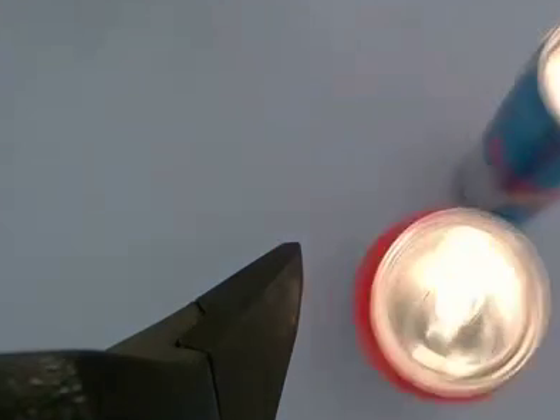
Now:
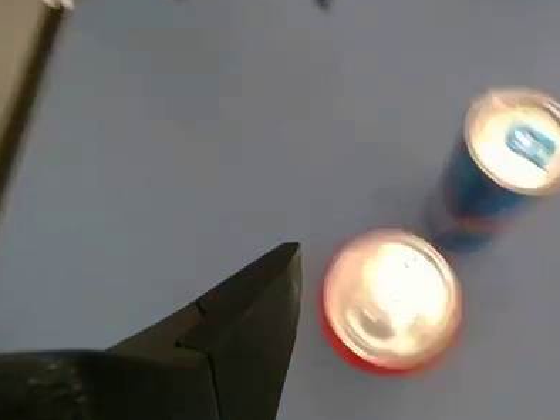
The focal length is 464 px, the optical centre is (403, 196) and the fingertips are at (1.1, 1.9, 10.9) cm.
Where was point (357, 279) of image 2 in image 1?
[406, 277]
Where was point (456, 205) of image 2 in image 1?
[506, 170]
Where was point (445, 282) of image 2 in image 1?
[524, 273]
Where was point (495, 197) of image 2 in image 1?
out of view
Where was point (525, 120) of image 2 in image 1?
out of view
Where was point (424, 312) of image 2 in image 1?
[495, 317]
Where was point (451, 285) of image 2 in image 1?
[533, 278]
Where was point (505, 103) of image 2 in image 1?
out of view
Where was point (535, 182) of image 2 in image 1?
out of view
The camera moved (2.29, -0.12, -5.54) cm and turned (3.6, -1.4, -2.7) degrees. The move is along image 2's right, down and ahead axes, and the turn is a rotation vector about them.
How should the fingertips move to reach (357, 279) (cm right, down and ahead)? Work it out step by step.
Match in image 1: (406, 277)
Lens distortion: small
With the camera's turn undone = (406, 277) rotated by (-3.6, 1.4, 2.7) degrees = (413, 308)
Shift in x = 413 - 357 = 56 px
Pixels from centre = 413 - 403 = 10 px
Depth = (focal length × move right - pixels from centre × move ahead) / shift = (464 × 2.29 - 10 × (-5.54)) / 56 = (1062.56 - (-55.4)) / 56 = 1117.96 / 56 = 20.0 cm
Right of the camera = (x - centre x) × depth / focal length = (357 - 403) × 20.0 / 464 = -2.0 cm
Down from the camera = (y - centre y) × depth / focal length = (279 - 196) × 20.0 / 464 = 3.6 cm
From the fingertips = (right, down, depth) - fingertips = (-2.0, 3.6, 20.0) - (1.1, 1.9, 10.9) = (-3.1, 1.7, 9.1) cm
Between the fingers? no
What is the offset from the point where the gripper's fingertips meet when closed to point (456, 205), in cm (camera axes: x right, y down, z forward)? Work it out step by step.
Match in image 1: (506, 170)
Lens distortion: small
With the camera's turn undone = (506, 170) rotated by (-3.6, 1.4, 2.7) degrees = (518, 204)
Shift in x = 518 - 456 = 62 px
Pixels from centre = 518 - 403 = 115 px
Depth = (focal length × move right - pixels from centre × move ahead) / shift = (464 × 2.29 - 115 × (-5.54)) / 62 = (1062.56 - (-637.1)) / 62 = 1699.66 / 62 = 27.4 cm
Right of the camera = (x - centre x) × depth / focal length = (456 - 403) × 27.4 / 464 = 3.1 cm
Down from the camera = (y - centre y) × depth / focal length = (205 - 196) × 27.4 / 464 = 0.5 cm
From the fingertips = (right, down, depth) - fingertips = (3.1, 0.5, 27.4) - (1.1, 1.9, 10.9) = (2.0, -1.4, 16.5) cm
Between the fingers? no
